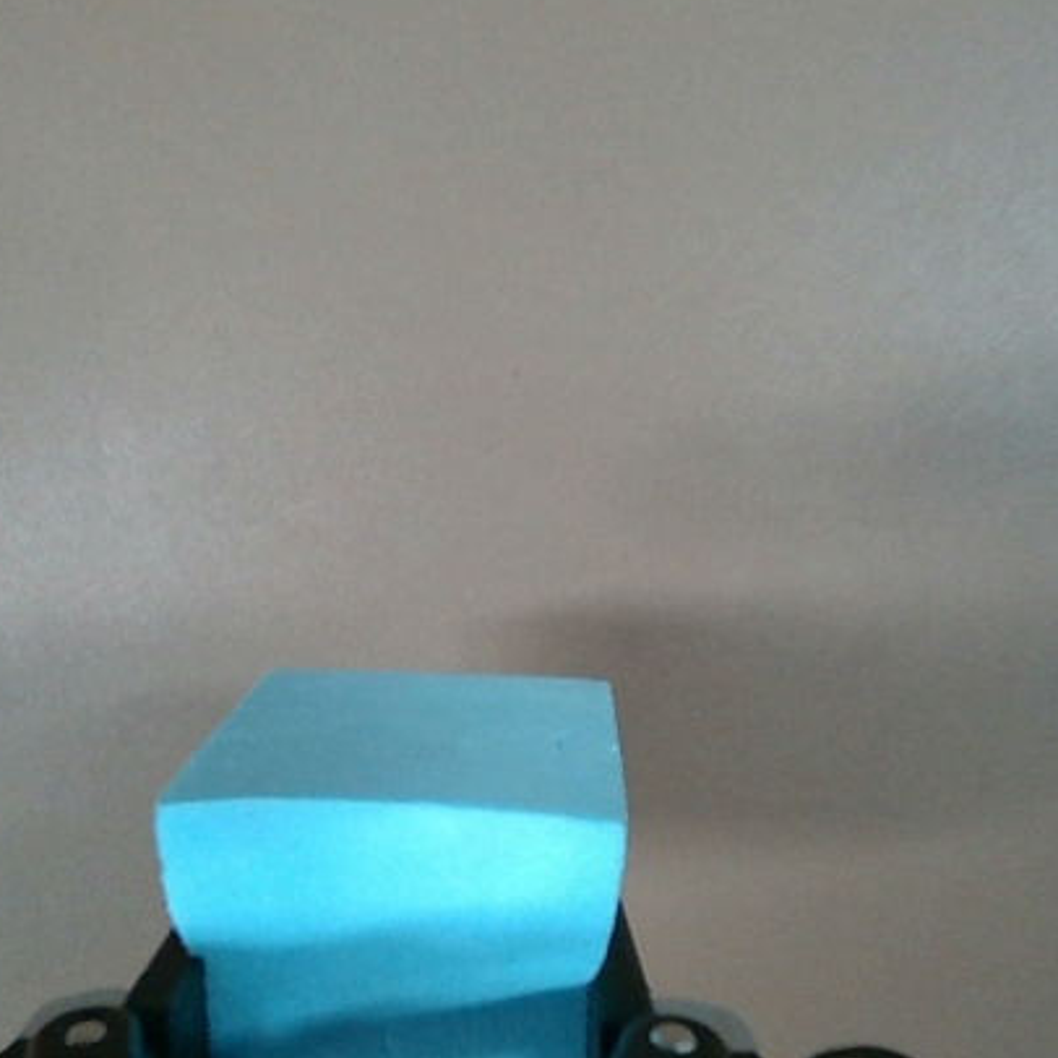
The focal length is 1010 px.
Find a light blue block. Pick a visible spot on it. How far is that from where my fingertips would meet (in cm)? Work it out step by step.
Where the fingertips would meet: at (405, 976), depth ≈ 16.4 cm
Light blue block: at (394, 845), depth ≈ 12.6 cm
Forward = object depth − fingertip depth = 12.6 − 16.4 = -3.8 cm
Right of the fingertips ≈ 0.1 cm
Down from the fingertips ≈ -3.1 cm
Distance = √(forward² + right² + down²) = √((-3.8)² + 0.1² + (-3.1)²) = 4.9 cm
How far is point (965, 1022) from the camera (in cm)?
26.7
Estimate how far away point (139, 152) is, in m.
0.260
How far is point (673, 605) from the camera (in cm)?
26.1
